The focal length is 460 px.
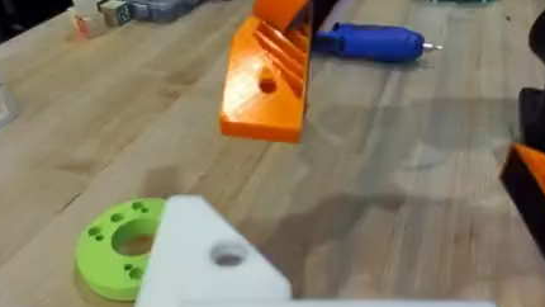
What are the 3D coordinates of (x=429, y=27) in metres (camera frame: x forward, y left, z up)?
(0.704, -0.244, 0.196)

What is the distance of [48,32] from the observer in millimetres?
702

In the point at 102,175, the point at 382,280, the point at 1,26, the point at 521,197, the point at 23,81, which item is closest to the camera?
the point at 521,197

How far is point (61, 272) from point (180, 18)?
0.49m

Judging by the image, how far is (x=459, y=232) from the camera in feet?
1.24

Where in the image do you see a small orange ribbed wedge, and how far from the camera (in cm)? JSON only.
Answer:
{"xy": [265, 86], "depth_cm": 21.1}

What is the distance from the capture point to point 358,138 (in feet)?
1.57

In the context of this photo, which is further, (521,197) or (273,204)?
(273,204)

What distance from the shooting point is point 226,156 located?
0.46 m

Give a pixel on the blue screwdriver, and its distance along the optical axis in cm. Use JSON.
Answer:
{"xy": [375, 42], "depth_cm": 58.9}

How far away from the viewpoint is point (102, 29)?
2.251ft

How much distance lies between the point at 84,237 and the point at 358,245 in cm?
21.2

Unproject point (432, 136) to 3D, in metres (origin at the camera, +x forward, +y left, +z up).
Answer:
(0.482, -0.170, 0.018)

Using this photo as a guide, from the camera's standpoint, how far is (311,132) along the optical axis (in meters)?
0.49

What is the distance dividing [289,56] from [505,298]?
0.809 feet

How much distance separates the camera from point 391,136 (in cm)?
48.3

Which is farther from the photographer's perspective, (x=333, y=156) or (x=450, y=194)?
(x=333, y=156)

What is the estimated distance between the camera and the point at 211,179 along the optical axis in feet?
1.43

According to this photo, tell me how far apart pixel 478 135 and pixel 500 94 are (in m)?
0.10
